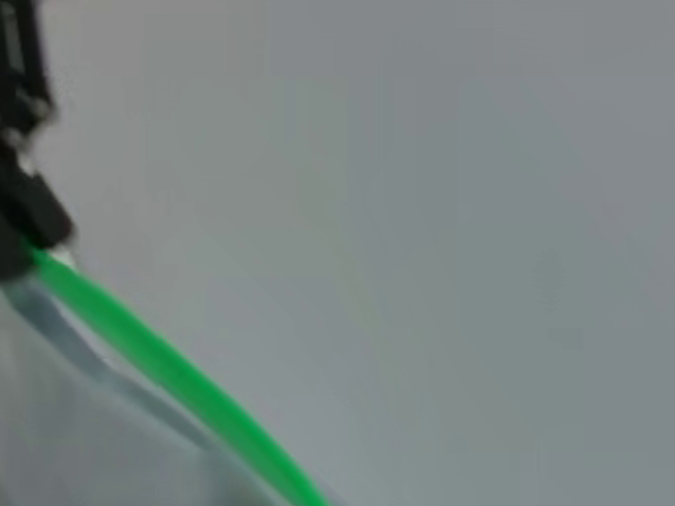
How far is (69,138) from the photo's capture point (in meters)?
0.574

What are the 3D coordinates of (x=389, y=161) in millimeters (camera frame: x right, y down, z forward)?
(21, -37, 489)

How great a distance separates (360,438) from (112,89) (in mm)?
215

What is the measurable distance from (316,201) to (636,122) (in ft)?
0.440

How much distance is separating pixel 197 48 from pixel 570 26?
177 millimetres

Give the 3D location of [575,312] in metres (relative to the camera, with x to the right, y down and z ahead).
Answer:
(0.085, 0.022, 0.436)

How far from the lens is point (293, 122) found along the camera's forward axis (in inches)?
20.36

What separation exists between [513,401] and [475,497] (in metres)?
0.039

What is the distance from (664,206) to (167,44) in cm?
25.0

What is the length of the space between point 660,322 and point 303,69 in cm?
19.1

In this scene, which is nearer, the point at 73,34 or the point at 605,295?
the point at 605,295

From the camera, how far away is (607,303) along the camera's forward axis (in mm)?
430

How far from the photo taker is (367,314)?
1.585 feet

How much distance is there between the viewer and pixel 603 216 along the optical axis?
437mm

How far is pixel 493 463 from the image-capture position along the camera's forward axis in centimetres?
44.5

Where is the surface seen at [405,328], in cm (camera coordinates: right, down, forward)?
(2.7, 3.0, 47.3)

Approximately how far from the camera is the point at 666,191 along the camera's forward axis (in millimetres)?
426

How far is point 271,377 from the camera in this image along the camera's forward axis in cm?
50.2

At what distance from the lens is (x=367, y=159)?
495mm
